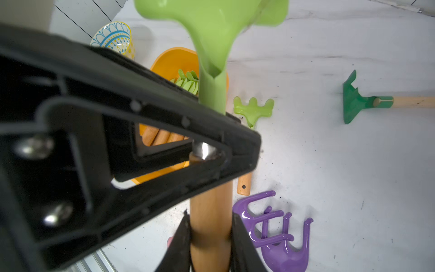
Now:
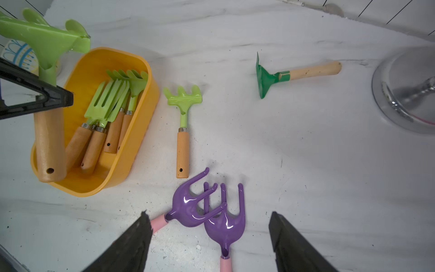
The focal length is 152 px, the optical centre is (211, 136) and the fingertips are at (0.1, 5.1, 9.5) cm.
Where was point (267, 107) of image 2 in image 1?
[352, 134]
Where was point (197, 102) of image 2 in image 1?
[266, 115]
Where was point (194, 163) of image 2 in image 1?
[255, 180]
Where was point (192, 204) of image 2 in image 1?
[249, 223]
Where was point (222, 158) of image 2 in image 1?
[288, 182]
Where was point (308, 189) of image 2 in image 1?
[395, 245]
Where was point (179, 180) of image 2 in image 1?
[239, 196]
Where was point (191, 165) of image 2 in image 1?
[252, 182]
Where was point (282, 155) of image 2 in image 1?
[365, 195]
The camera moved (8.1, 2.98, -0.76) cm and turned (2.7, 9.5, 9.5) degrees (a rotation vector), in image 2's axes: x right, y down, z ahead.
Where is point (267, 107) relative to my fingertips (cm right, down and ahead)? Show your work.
Same point in image 1: (352, 134)
Lens distortion: small
Corrected for the turn = (352, 134) rotated by (-2.7, -9.5, -9.5) degrees = (309, 123)
Disparity in x = 309 - 267 = 42 px
Pixels from centre = 309 - 211 = 98 px
Depth = (focal length * move right - pixels from centre * move ahead) / disparity = (152 * 8.1 - 98 * (-0.76)) / 42 = (1231.2 - (-74.48)) / 42 = 1305.68 / 42 = 31.1 cm
Right of the camera: about 11.3 cm
Down from the camera: about -5.5 cm
From the fingertips = (right, down, depth) - fingertips = (11.3, -5.5, 31.1) - (0.1, 5.1, 9.5) = (11.2, -10.6, 21.6) cm
If I closed now, would that point be between the fingertips? no
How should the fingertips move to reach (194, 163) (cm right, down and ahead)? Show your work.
Same point in image 1: (255, 180)
Lens distortion: small
Corrected for the turn = (255, 180) rotated by (-2.7, -9.5, -9.5) degrees = (236, 180)
Disparity in x = 236 - 194 = 42 px
Pixels from centre = 236 - 211 = 25 px
Depth = (focal length * move right - pixels from centre * move ahead) / disparity = (152 * 8.1 - 25 * (-0.76)) / 42 = (1231.2 - (-19)) / 42 = 1250.2 / 42 = 29.8 cm
Right of the camera: about -3.4 cm
Down from the camera: about 4.9 cm
From the fingertips = (right, down, depth) - fingertips = (-3.4, 4.9, 29.8) - (0.1, 5.1, 9.5) = (-3.5, -0.2, 20.3) cm
If I closed now, would that point be between the fingertips? no
